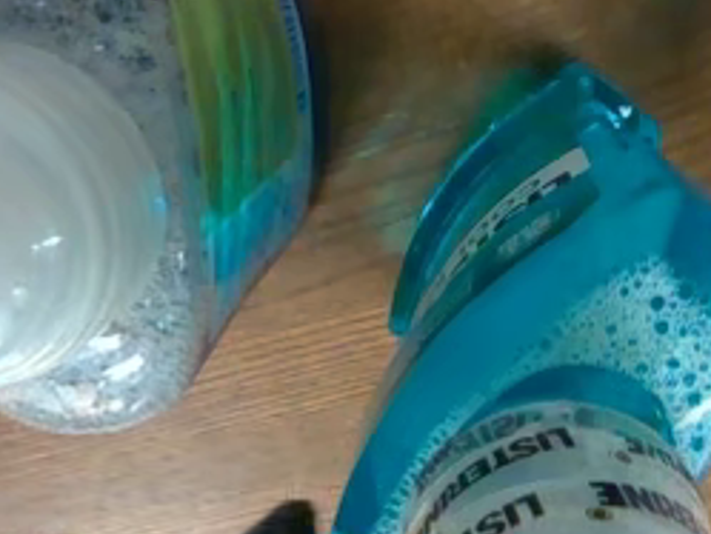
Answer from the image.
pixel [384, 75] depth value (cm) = 23.1
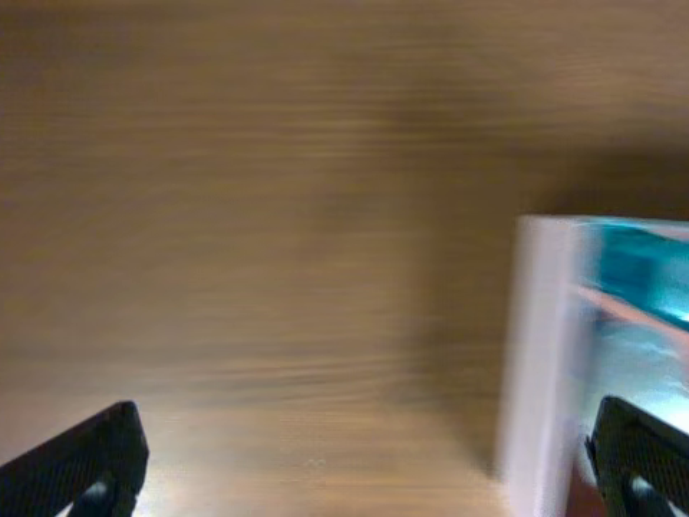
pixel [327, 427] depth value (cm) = 32.9
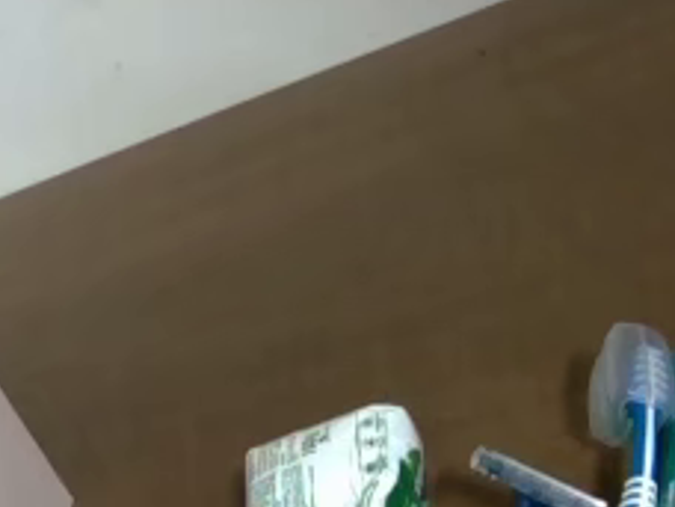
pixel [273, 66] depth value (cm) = 61.6
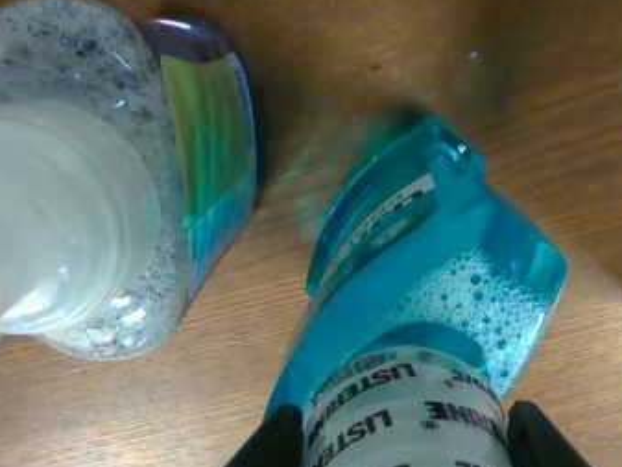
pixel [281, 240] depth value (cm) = 24.4
